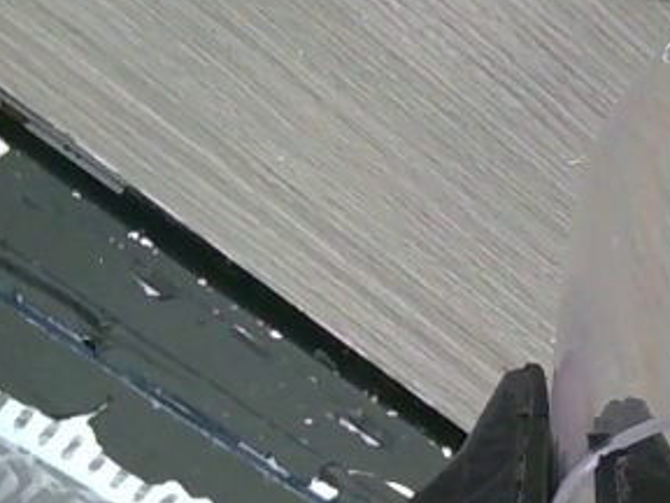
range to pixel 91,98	14.5 inches.
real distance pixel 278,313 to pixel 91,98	3.9 inches.
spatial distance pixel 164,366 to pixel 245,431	1.6 inches.
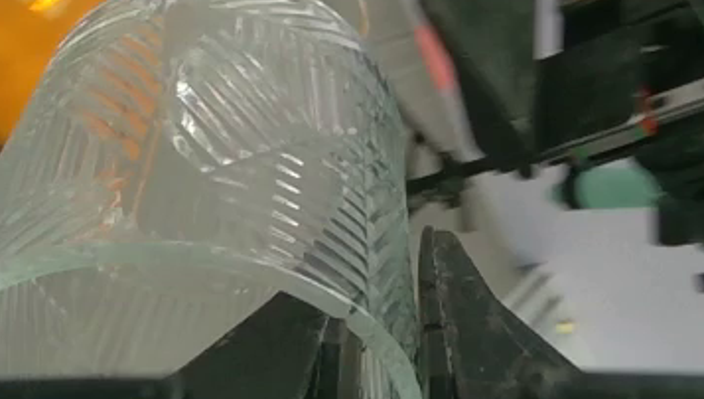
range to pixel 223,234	3.9 inches.
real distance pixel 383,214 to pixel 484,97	6.9 inches.
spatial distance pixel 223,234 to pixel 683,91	9.1 inches.
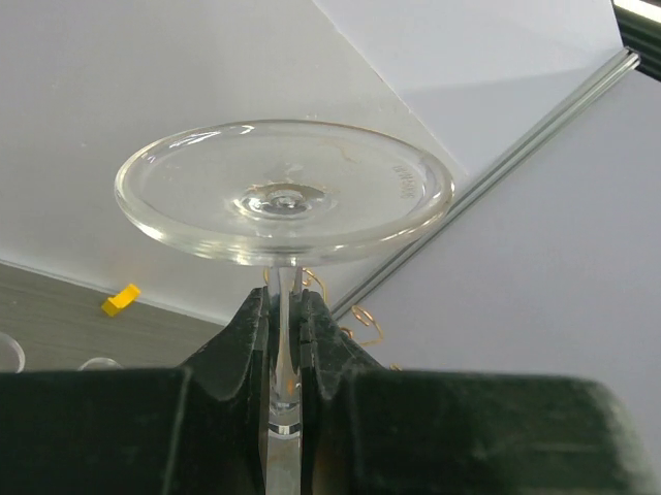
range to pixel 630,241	32.1 inches.
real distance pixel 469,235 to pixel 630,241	11.2 inches.
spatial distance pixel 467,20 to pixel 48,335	31.6 inches.
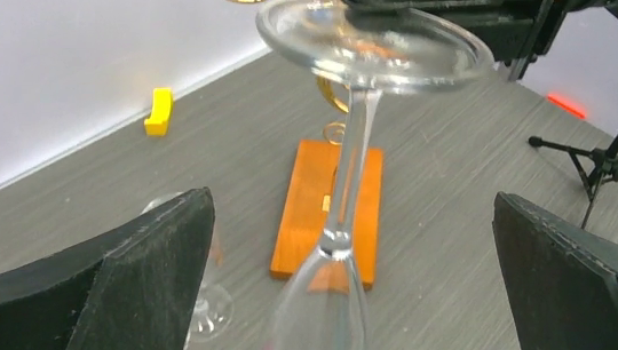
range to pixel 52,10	24.0 inches.
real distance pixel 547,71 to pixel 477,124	7.1 inches.
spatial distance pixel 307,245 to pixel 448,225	7.5 inches.
